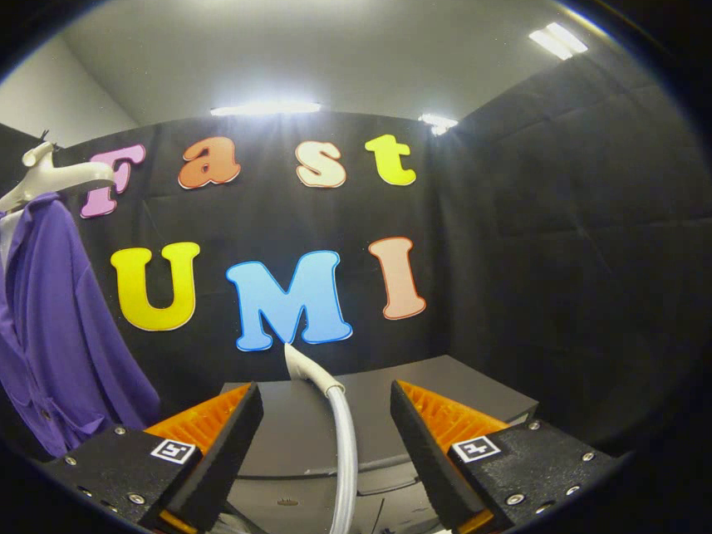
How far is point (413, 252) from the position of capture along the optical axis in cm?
93.8

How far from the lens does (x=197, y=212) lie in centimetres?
74.2

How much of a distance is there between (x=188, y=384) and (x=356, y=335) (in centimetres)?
55.9

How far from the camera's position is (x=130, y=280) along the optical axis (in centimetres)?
62.3

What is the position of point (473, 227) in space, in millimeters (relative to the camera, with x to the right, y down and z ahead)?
(433, -162, 921)

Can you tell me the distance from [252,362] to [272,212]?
0.538m

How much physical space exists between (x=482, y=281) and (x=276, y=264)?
2.290ft

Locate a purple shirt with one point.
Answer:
(51, 326)

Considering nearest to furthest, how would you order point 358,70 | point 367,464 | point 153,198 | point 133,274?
1. point 367,464
2. point 133,274
3. point 153,198
4. point 358,70

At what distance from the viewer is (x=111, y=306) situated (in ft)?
1.904

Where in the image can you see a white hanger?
[47,178]

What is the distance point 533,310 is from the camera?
70.0cm

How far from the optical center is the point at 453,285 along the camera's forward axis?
91.9 centimetres

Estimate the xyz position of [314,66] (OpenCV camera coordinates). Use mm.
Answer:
(-326, -2273, 1953)

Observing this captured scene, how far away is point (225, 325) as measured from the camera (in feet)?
2.329

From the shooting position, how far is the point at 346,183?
3.015ft

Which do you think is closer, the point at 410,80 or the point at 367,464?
the point at 367,464

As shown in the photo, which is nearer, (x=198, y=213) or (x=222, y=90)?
(x=198, y=213)

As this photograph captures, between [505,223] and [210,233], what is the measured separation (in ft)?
3.103
